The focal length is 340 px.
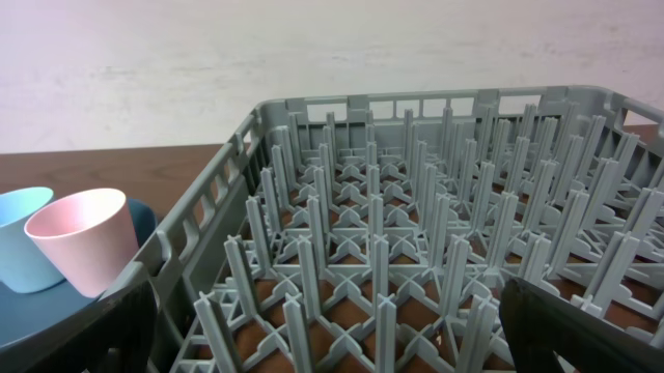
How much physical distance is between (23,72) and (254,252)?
594mm

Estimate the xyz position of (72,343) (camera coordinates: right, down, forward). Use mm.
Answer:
(-47, 29, 61)

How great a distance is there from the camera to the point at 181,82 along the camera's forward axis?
58.1 centimetres

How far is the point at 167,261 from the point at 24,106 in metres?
0.619

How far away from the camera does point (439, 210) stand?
285mm

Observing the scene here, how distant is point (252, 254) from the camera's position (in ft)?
1.094

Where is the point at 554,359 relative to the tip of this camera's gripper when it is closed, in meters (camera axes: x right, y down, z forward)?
(0.047, 0.001, -0.025)

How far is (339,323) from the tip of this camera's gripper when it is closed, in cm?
19.6

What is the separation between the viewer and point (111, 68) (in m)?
0.576

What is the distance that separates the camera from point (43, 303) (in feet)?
1.019

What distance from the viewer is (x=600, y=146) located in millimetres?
440

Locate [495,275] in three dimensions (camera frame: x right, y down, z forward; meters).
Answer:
(0.145, 0.079, 0.292)

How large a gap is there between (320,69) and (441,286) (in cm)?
40.1

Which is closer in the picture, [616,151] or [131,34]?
[616,151]

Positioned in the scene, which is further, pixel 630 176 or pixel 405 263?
pixel 630 176

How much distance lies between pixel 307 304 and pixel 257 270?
0.067 metres

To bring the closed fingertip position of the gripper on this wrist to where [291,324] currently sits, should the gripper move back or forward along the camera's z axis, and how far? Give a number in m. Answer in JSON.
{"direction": "forward", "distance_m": 0.116}

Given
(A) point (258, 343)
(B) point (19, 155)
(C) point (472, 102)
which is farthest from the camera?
(B) point (19, 155)

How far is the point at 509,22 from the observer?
50.9 cm

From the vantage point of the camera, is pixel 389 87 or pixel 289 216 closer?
pixel 289 216

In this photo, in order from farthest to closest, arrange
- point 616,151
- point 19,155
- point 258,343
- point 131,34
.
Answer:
point 19,155 → point 131,34 → point 616,151 → point 258,343

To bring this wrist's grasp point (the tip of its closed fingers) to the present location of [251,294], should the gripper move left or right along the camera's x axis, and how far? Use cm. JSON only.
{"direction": "left", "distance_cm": 6.3}

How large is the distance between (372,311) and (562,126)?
0.390 meters

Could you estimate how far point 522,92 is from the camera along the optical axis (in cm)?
46.8

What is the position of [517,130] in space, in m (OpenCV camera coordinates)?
(0.269, -0.079, 0.479)

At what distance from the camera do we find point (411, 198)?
15.87 inches

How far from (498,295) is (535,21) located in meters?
0.570
